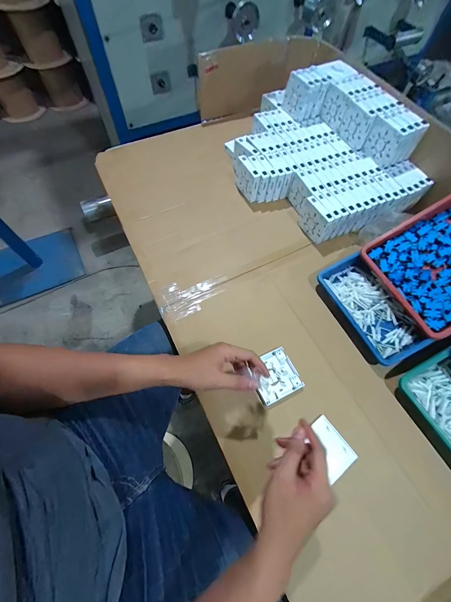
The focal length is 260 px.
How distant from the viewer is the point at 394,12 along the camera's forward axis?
143.0 cm

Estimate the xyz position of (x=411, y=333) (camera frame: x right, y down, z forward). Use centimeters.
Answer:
(38.8, 6.8, 54.7)

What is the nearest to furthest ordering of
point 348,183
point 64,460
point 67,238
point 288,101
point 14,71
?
point 64,460, point 348,183, point 288,101, point 67,238, point 14,71

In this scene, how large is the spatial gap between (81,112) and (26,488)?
2.77 metres

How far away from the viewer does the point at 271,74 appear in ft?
2.86

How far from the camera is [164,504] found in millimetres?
403

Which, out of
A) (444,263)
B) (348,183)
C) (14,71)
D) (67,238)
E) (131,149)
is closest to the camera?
(444,263)

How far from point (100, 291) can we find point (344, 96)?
1.33 metres

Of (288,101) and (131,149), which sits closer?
(288,101)

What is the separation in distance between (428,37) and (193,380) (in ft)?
7.66

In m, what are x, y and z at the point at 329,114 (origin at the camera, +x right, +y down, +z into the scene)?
(0.295, -0.532, 0.748)

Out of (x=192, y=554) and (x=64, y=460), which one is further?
(x=192, y=554)

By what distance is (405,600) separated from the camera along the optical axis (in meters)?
0.38

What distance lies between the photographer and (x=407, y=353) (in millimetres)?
520

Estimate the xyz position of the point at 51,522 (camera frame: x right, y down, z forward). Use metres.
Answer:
(-0.175, 0.222, 0.263)

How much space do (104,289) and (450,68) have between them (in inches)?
104.50

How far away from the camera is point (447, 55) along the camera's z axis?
1.66 metres

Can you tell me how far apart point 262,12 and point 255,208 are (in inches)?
45.72

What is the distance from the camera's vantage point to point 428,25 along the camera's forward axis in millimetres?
1448

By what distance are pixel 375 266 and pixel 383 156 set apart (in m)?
0.31

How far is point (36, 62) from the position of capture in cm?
190.5

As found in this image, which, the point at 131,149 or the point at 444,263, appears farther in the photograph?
the point at 131,149

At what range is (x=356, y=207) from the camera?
0.63 metres
